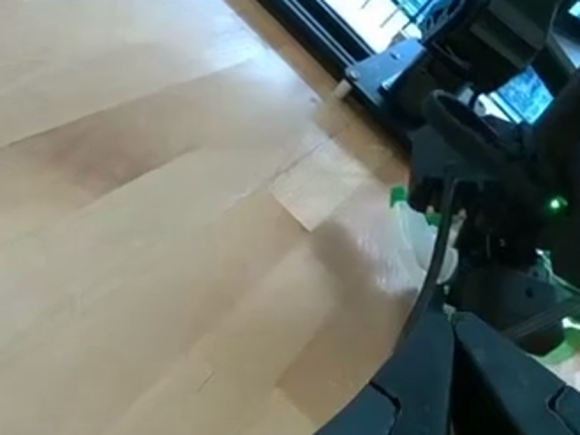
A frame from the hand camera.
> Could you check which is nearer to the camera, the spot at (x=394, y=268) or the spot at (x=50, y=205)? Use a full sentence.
Between the spot at (x=394, y=268) and the spot at (x=50, y=205), the one more in the foreground is the spot at (x=50, y=205).
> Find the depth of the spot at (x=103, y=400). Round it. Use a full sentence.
The camera is separated from the spot at (x=103, y=400) by 11 in.
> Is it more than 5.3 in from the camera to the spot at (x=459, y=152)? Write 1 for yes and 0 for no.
1
